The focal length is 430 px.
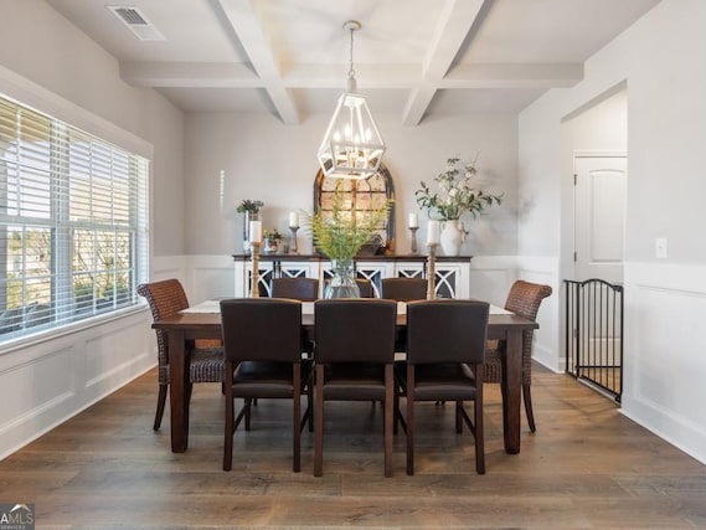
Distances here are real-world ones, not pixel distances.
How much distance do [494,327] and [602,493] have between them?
0.89 m

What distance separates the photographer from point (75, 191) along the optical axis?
3015mm

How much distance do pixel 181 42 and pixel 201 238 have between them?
2204mm

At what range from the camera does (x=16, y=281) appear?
2.46 meters

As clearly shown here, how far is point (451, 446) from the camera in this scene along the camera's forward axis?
249cm

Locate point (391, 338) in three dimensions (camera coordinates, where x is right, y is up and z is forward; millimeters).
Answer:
(186, -354, 2094)

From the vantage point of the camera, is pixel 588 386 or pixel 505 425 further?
pixel 588 386

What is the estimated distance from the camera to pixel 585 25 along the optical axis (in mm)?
2914

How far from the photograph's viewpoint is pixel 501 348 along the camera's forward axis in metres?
2.50

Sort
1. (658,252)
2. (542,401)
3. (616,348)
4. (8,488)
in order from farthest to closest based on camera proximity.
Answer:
(616,348), (542,401), (658,252), (8,488)

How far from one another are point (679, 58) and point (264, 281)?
3675 millimetres

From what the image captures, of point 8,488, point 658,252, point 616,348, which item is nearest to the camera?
point 8,488

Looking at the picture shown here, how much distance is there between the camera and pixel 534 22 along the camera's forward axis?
285 centimetres

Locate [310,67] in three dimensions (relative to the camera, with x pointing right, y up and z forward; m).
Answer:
(-0.34, 1.61, 3.54)

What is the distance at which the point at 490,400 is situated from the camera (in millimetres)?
3244

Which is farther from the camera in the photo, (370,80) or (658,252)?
(370,80)

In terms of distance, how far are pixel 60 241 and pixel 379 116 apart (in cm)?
330

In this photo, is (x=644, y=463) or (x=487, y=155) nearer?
(x=644, y=463)

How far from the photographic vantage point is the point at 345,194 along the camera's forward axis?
15.5ft

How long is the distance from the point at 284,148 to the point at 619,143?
3354mm

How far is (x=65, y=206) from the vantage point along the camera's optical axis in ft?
9.56

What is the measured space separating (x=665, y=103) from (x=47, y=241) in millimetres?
3919

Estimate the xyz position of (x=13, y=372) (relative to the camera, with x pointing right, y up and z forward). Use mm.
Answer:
(-1877, -596, 2388)
